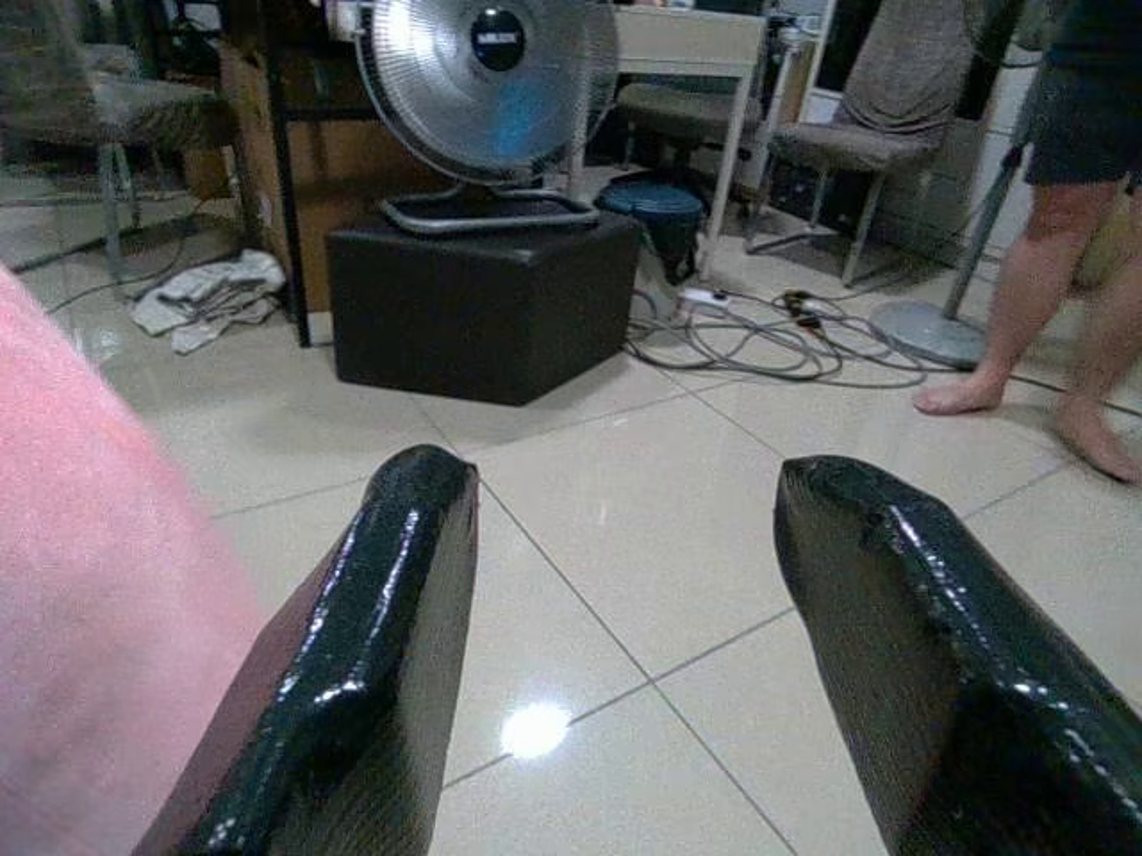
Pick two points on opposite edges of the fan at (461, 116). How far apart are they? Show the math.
True span: about 37.6 cm
Edge pixels: (380, 116), (604, 116)
Span in pixels = 604 - 380 = 224 px
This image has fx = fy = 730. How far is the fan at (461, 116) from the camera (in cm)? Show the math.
Distance from the camera = focal length * true span / span in pixels = 730 * 37.6 / 224 = 122.5 cm
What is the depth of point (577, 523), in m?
1.043
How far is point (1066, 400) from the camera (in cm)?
132.8
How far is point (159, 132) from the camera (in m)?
1.492
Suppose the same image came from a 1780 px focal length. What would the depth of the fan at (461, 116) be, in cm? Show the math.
Distance from the camera = focal length * true span / span in pixels = 1780 * 37.6 / 224 = 298.8 cm
